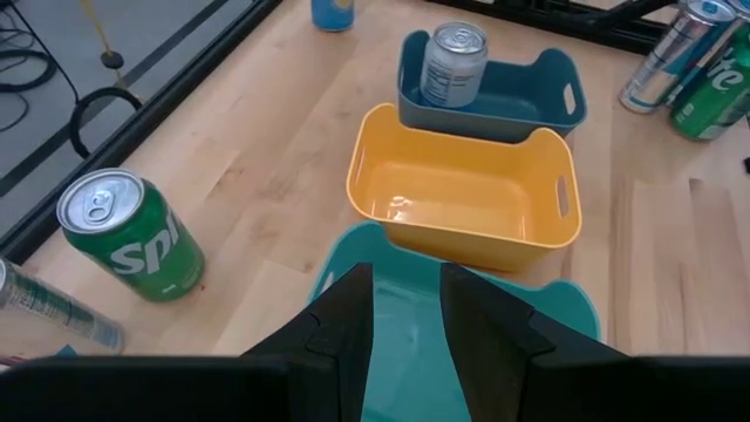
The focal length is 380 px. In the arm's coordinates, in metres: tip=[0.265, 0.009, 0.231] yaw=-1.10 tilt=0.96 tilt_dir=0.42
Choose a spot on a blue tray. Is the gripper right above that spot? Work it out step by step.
Blue tray: at (413, 393)
Where the gripper would land: (369, 408)
Offset right in the image ≈ 0.036 m
Offset up in the image ≈ 0.012 m
Image right, in the arm's axes = (cos(yaw), sin(yaw)) = (cos(-1.10), sin(-1.10)) = (0.454, -0.891)
Image up, in the arm's axes = (-sin(yaw), cos(yaw)) = (0.891, 0.454)
Move = offset right × image right + offset up × image up = 0.036 × (0.454, -0.891) + 0.012 × (0.891, 0.454) = (0.027, -0.027) m
Goal = tip + move = (0.265, 0.009) + (0.027, -0.027) = (0.292, -0.018) m
Distance to move = √(0.027² + (-0.027)²) = 0.038 m
Lined up (within 0.02 m)? 0.038 ≥ 0.02, so no
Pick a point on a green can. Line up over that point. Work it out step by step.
Green can: at (123, 227)
Where the gripper would land: (369, 408)
Offset right in the image ≈ -0.175 m
Offset up in the image ≈ 0.090 m
Image right, in the arm's axes = (cos(yaw), sin(yaw)) = (cos(-1.10), sin(-1.10)) = (0.454, -0.891)
Image up, in the arm's axes = (-sin(yaw), cos(yaw)) = (0.891, 0.454)
Move = offset right × image right + offset up × image up = -0.175 × (0.454, -0.891) + 0.090 × (0.891, 0.454) = (0.001, 0.197) m
Goal = tip + move = (0.265, 0.009) + (0.001, 0.197) = (0.266, 0.206) m
Distance to move = √(0.001² + 0.197²) = 0.197 m
Lined up to begin with (within 0.02 m)? 0.197 ≥ 0.02, so no
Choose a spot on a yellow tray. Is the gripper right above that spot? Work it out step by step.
Yellow tray: at (470, 198)
Where the gripper would land: (369, 408)
Offset right in the image ≈ 0.111 m
Offset up in the image ≈ 0.216 m
Image right, in the arm's axes = (cos(yaw), sin(yaw)) = (cos(-1.10), sin(-1.10)) = (0.454, -0.891)
Image up, in the arm's axes = (-sin(yaw), cos(yaw)) = (0.891, 0.454)
Move = offset right × image right + offset up × image up = 0.111 × (0.454, -0.891) + 0.216 × (0.891, 0.454) = (0.243, -0.001) m
Goal = tip + move = (0.265, 0.009) + (0.243, -0.001) = (0.508, 0.008) m
Distance to move = √(0.243² + (-0.001)²) = 0.243 m
Lined up (within 0.02 m)? 0.243 ≥ 0.02, so no
